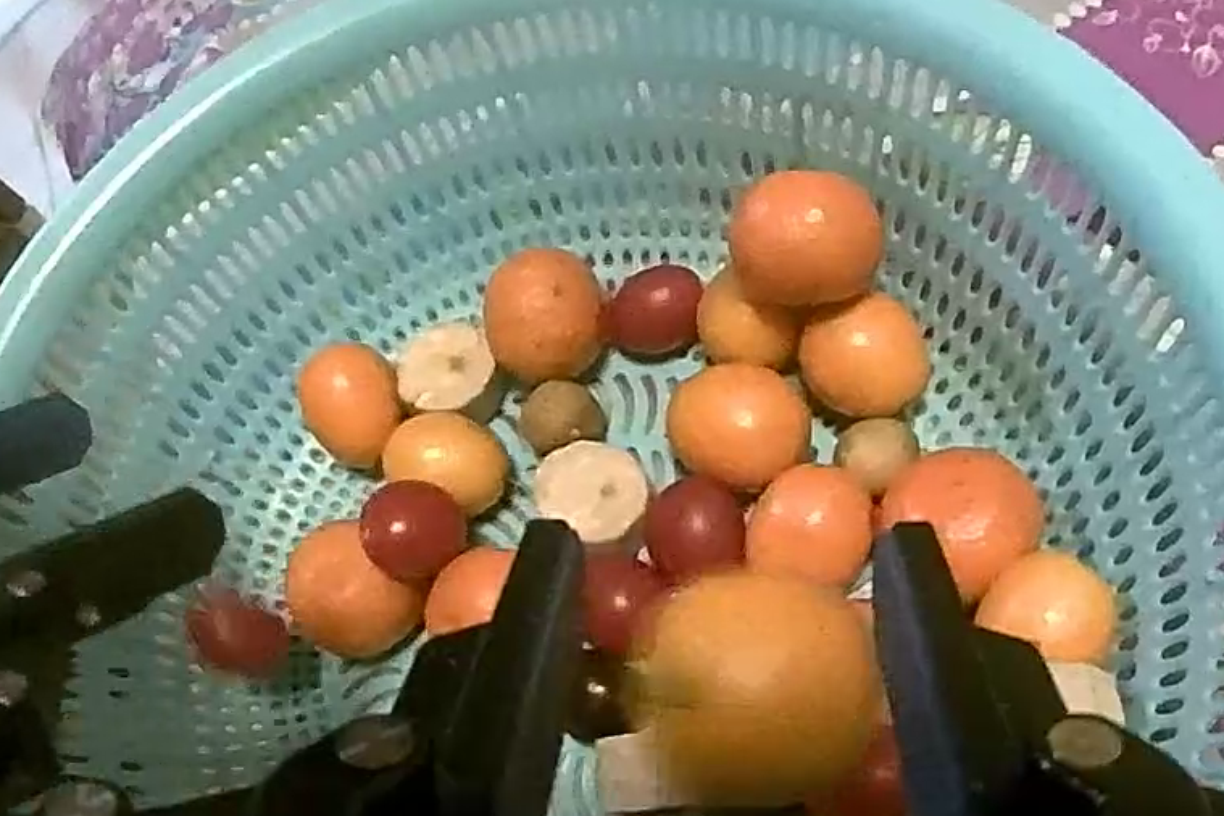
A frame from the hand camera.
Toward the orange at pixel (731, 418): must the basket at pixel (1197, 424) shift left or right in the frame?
left
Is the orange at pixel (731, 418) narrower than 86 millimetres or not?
yes
